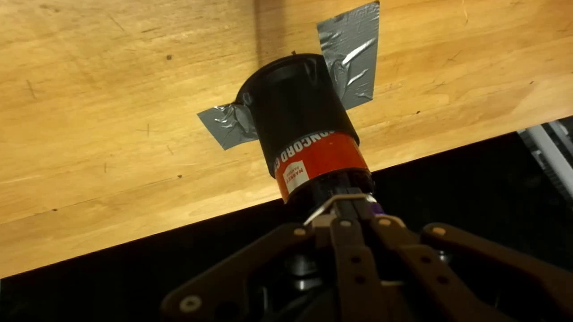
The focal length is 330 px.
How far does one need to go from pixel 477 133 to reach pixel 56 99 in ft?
1.807

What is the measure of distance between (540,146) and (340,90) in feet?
2.557

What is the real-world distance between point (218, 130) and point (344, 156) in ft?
0.451

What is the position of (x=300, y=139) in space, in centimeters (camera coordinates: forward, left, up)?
(24.0, -0.9, 1.8)

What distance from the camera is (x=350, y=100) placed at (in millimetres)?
338

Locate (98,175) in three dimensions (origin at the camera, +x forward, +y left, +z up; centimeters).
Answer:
(32.2, 18.5, -1.1)

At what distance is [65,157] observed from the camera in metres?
0.285

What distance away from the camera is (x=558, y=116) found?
558mm

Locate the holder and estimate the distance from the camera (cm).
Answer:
[293,103], 25.1 cm

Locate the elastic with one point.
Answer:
(351, 197)

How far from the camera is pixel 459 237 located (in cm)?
11.0

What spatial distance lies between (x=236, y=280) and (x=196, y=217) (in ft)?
1.334

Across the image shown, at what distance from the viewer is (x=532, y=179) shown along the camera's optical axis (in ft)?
2.671

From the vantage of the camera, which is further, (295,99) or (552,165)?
(552,165)

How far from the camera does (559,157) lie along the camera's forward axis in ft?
2.630

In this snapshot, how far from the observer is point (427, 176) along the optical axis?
2.652ft

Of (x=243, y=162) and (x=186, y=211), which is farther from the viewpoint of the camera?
(x=186, y=211)

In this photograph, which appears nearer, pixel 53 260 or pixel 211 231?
pixel 53 260

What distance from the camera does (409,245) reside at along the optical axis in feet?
0.333
